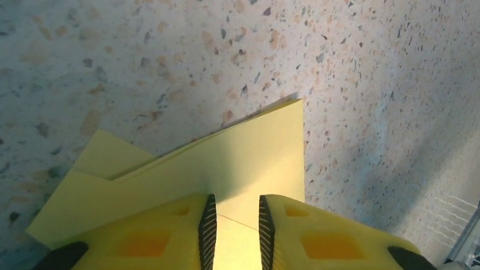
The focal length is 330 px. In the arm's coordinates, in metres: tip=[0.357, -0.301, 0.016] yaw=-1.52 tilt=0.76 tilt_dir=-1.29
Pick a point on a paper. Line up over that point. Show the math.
Paper: pixel (232, 156)
Where the gripper would land: (224, 200)
Gap right in the picture ≈ 0.004 m
Gap up in the picture ≈ 0.014 m
Picture right, in the arm's axes = (cos(yaw), sin(yaw)) = (cos(-1.52), sin(-1.52)) = (0.051, -0.999)
Picture up, in the arm's axes = (-sin(yaw), cos(yaw)) = (0.999, 0.051)
Move = gap right × picture right + gap up × picture up = 0.004 × (0.051, -0.999) + 0.014 × (0.999, 0.051) = (0.014, -0.003) m
New position = tip + move = (0.357, -0.301) + (0.014, -0.003) = (0.371, -0.304) m
Length of the move = √(0.014² + (-0.003)²) = 0.014 m
Lined up before moving (within 0.02 m)? 0.014 < 0.02, so yes
